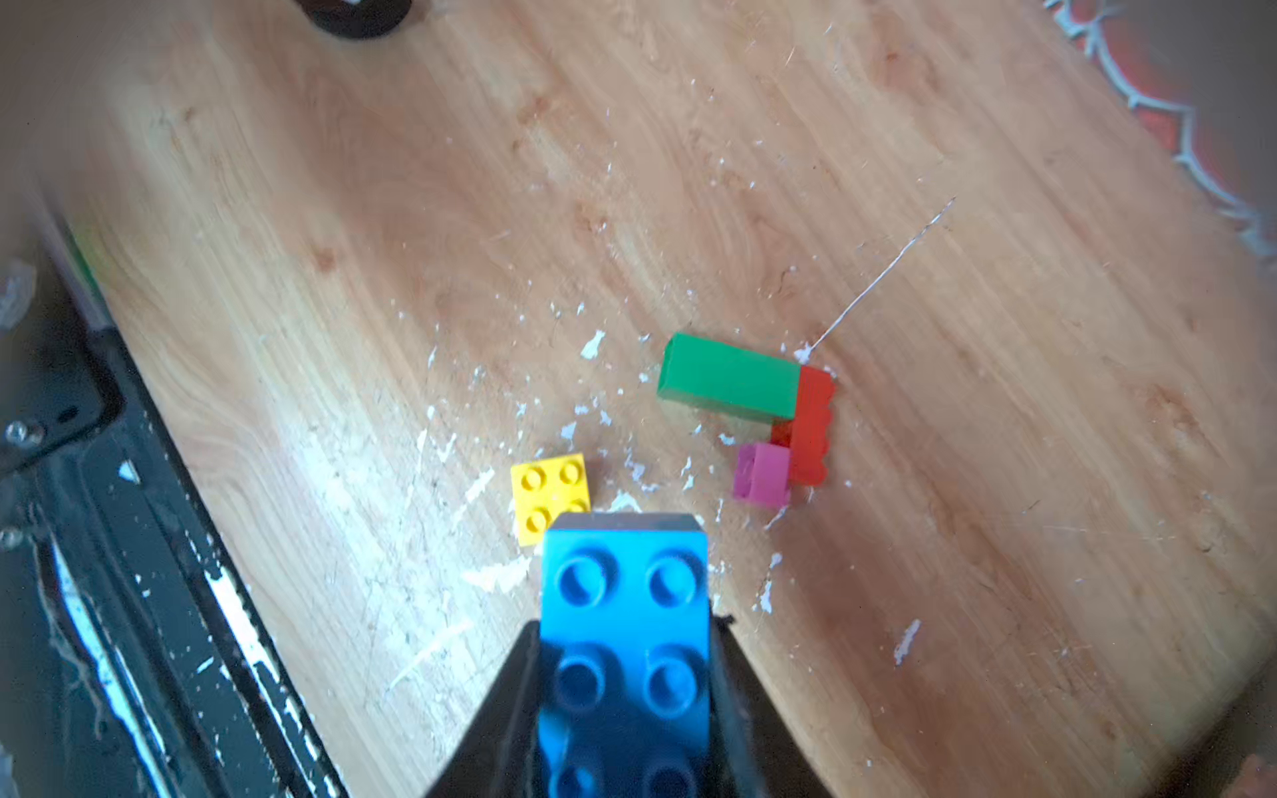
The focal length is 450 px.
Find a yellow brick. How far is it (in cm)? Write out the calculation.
Position in the image: (547, 483)
Edge pixels: (516, 505), (589, 494)
Size in pixels = √((589 - 516)² + (505 - 494)²) = 74 px
Physical size ≈ 3.9 cm
Depth = focal length × physical size / size in pixels = 450 × 3.9 / 74 = 23.7 cm
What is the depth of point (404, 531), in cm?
25.4
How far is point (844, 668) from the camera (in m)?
0.266
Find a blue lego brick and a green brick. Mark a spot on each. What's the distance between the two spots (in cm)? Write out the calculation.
Blue lego brick: at (622, 721), depth ≈ 8.0 cm
Green brick: at (720, 378), depth ≈ 26.0 cm
Offset across the image ≈ 8.3 cm
Depth offset = 26.0 - 8.0 = 18.0 cm
Straight-line distance = √(offset across the image² + depth offset²) = √(8.3² + 18.0²) = 19.8 cm
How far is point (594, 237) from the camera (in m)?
0.302
